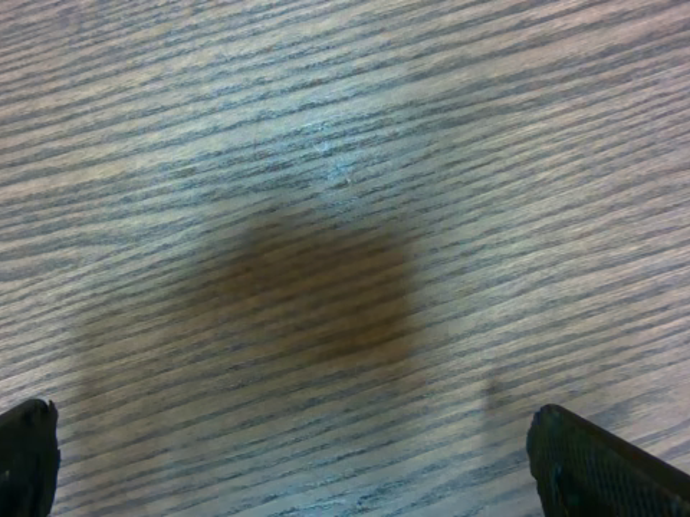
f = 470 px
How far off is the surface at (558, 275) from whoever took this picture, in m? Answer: I'd estimate 0.124 m.
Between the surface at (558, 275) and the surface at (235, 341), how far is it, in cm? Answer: I get 8.5 cm.
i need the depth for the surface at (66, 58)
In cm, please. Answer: Looks like 11.3 cm.
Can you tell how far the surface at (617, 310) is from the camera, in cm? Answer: I'd estimate 12.5 cm.
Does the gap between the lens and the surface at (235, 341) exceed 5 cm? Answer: yes
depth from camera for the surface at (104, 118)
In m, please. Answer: 0.115 m from the camera.
